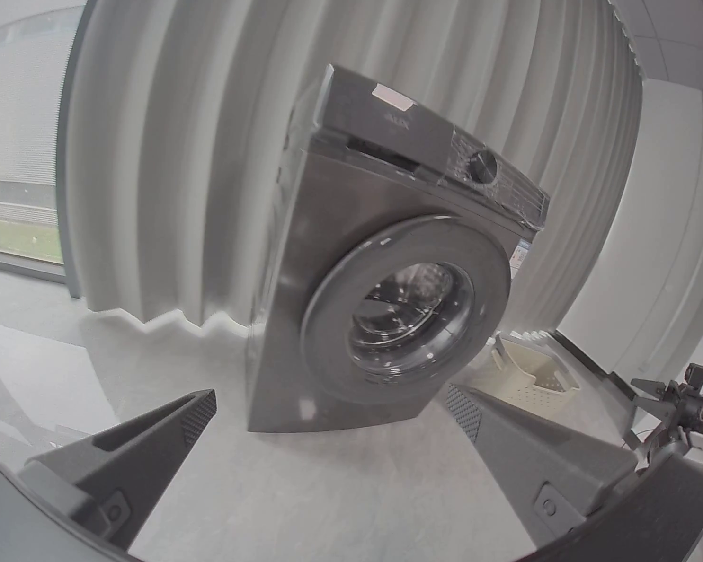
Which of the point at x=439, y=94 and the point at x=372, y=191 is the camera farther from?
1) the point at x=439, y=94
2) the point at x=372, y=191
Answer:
1)
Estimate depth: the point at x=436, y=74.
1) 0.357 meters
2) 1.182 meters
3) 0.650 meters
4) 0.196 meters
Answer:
3)
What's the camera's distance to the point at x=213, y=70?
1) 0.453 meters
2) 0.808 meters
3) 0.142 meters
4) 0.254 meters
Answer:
1)
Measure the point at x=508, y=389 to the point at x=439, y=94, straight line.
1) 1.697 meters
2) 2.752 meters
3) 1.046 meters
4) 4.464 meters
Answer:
3)
